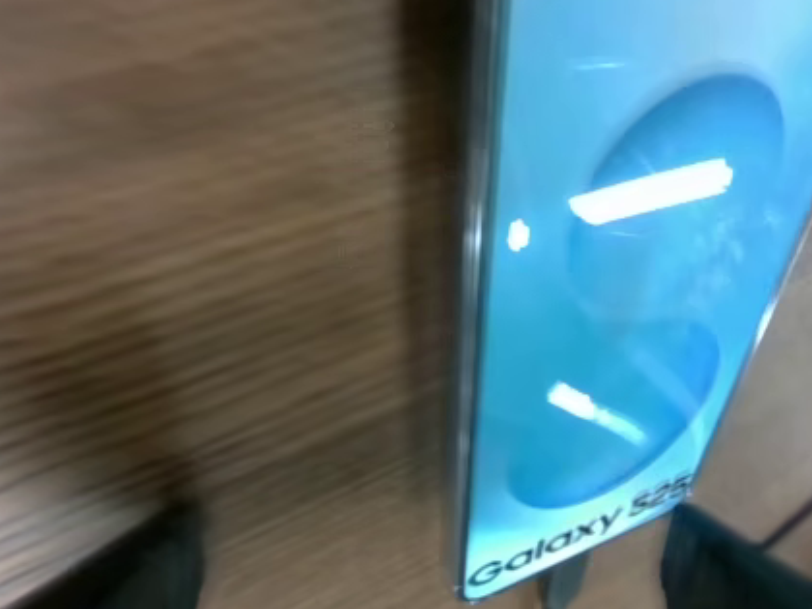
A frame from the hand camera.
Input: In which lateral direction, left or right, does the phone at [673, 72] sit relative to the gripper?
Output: right
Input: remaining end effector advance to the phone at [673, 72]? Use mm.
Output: 9
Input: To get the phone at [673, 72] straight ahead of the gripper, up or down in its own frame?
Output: up
